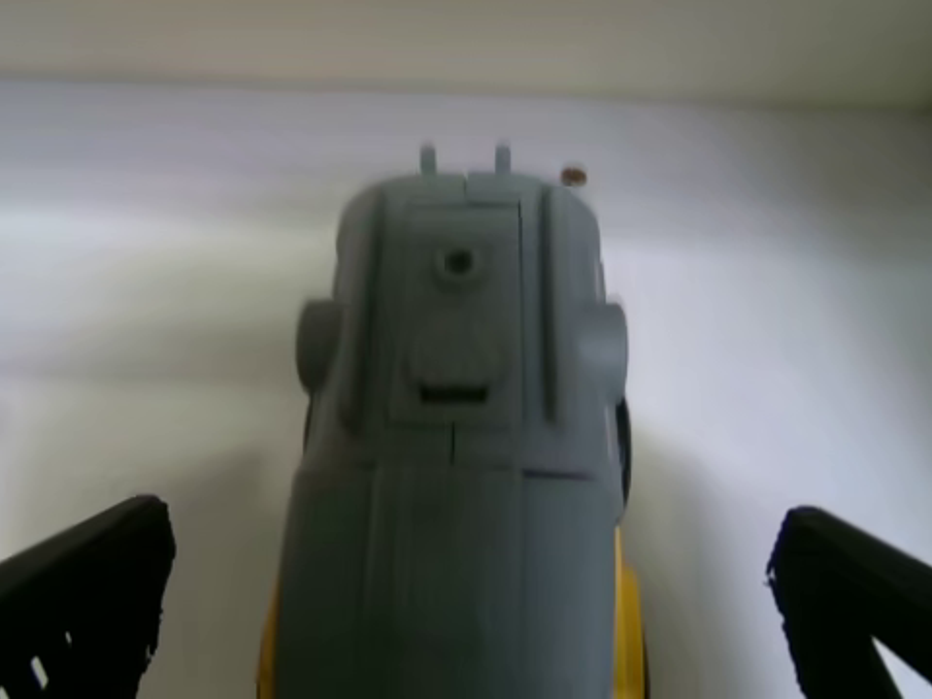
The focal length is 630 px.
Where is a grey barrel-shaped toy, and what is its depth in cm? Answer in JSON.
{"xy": [443, 600], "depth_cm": 6.6}
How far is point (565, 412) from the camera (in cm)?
7.6
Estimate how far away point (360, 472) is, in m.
0.07
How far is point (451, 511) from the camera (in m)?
0.07
